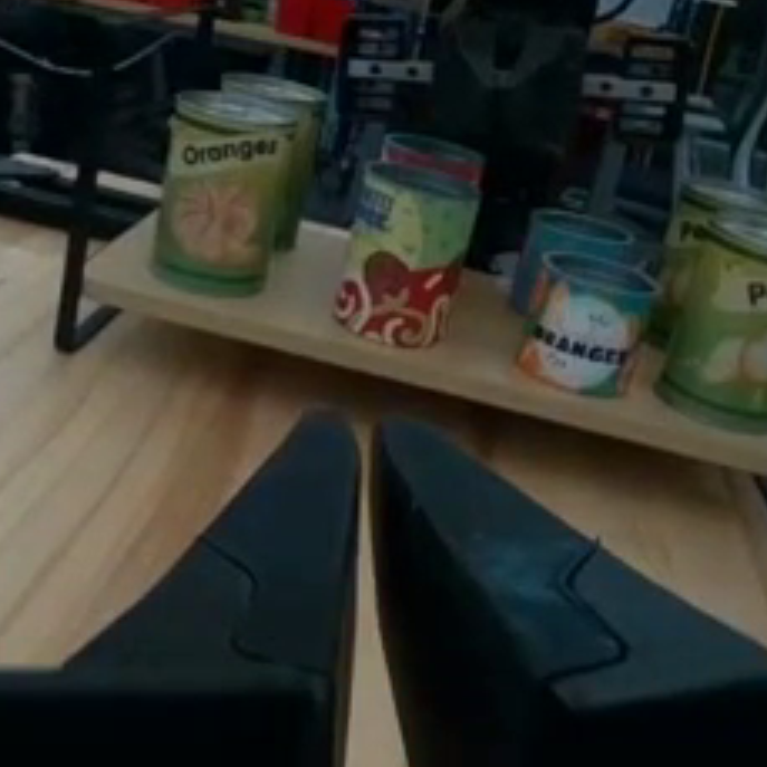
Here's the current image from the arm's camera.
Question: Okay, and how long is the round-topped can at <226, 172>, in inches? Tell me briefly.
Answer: The longest visible dimension of the round-topped can at <226, 172> is 4.2 inches.

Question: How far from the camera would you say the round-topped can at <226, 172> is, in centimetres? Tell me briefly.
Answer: The range from the camera to the round-topped can at <226, 172> is 57.5 centimetres.

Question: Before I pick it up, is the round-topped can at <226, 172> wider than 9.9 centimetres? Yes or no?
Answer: No.

